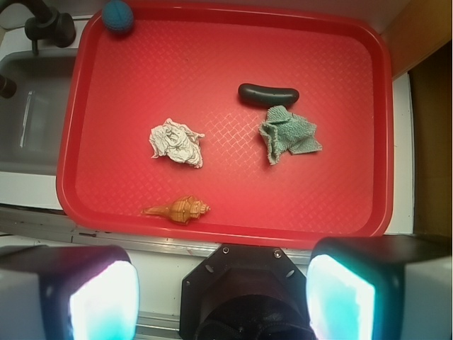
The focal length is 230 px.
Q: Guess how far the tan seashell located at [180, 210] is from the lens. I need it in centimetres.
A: 26.9
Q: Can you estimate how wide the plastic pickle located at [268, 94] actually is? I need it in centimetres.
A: 2.4
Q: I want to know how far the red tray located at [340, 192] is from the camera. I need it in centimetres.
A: 28.6
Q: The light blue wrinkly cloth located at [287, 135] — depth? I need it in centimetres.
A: 27.1
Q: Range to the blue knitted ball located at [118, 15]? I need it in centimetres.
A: 28.7
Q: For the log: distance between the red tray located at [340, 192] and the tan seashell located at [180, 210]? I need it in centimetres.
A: 19.7
